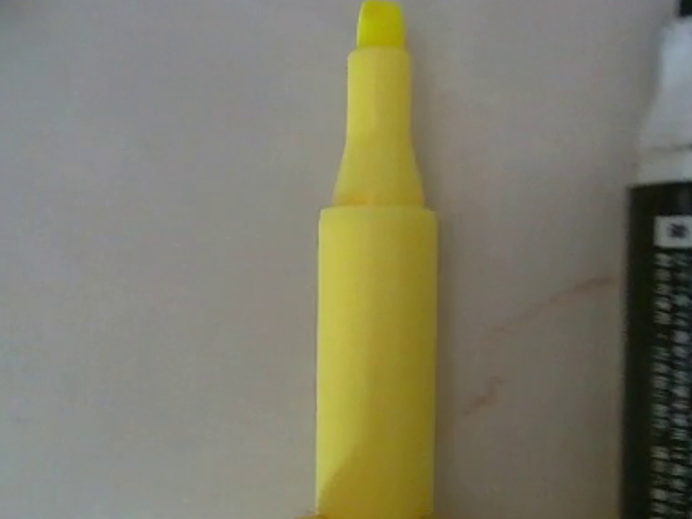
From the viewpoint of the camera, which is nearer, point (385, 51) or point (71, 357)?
point (385, 51)

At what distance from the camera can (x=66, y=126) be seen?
0.368 ft

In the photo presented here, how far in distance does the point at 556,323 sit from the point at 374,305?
0.085ft

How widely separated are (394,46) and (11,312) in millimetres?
73

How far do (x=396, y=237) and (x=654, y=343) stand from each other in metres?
0.03

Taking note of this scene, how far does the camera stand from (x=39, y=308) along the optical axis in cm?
11.4

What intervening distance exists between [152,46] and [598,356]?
3.04 inches

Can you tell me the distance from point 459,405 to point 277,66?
54 mm

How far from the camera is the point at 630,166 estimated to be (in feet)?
0.30

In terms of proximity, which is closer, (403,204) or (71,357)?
(403,204)

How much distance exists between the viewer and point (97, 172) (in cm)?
11.1

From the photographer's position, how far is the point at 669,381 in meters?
0.08

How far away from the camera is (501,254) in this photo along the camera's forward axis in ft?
0.31

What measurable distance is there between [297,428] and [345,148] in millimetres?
41

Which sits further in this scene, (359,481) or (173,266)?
(173,266)

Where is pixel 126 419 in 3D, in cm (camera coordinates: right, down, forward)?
(-3.4, 2.5, 11.0)

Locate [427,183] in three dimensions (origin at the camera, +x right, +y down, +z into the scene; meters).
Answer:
(0.011, -0.010, 0.097)

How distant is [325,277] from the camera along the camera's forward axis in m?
0.09

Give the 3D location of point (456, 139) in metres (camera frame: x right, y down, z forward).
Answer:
(0.015, -0.016, 0.096)

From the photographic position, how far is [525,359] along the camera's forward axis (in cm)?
9.4

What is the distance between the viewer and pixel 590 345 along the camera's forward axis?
3.62 inches
